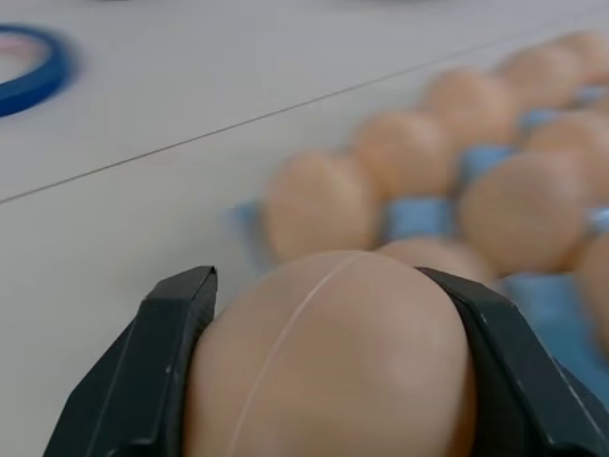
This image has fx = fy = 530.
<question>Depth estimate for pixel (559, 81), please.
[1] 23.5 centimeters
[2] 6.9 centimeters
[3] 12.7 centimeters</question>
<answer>[1] 23.5 centimeters</answer>
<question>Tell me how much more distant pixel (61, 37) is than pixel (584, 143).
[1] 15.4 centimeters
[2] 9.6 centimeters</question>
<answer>[1] 15.4 centimeters</answer>
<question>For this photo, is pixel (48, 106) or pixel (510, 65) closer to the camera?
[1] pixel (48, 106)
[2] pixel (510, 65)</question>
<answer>[2] pixel (510, 65)</answer>
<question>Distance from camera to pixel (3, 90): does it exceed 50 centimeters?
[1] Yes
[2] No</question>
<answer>[2] No</answer>
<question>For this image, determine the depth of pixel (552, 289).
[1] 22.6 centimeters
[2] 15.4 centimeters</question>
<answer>[2] 15.4 centimeters</answer>
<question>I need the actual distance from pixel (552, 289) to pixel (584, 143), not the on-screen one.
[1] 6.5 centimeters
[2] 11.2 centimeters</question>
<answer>[1] 6.5 centimeters</answer>
